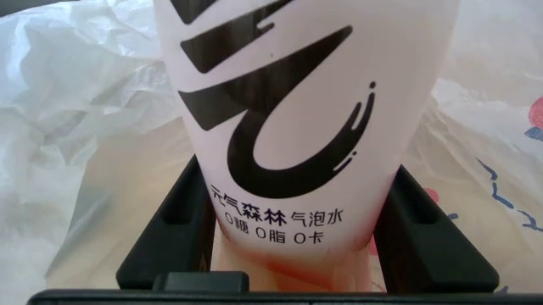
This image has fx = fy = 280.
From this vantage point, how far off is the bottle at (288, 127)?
Looks like 2.3in.
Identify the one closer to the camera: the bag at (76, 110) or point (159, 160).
Looks like the bag at (76, 110).
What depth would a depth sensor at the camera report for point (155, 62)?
That's 5.7in.
